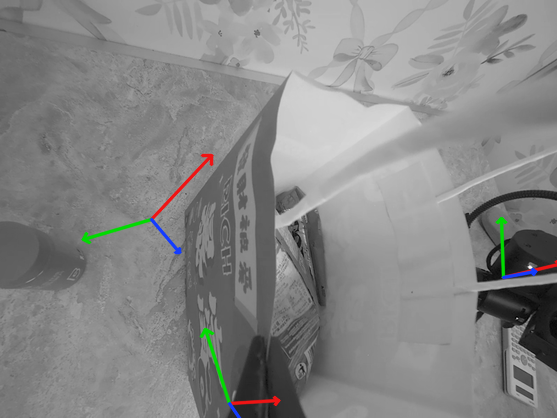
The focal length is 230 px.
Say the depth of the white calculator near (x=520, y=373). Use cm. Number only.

49.6

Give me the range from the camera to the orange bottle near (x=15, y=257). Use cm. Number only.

18.5

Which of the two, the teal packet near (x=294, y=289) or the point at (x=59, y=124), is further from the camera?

point at (x=59, y=124)

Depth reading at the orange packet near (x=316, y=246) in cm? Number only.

27.8

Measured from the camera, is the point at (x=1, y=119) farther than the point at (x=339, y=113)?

Yes

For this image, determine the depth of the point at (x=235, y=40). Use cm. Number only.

44.1

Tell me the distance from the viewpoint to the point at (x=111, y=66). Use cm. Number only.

37.6

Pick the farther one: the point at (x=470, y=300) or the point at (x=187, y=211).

point at (x=187, y=211)

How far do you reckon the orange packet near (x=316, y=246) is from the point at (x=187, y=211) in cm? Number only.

18.2

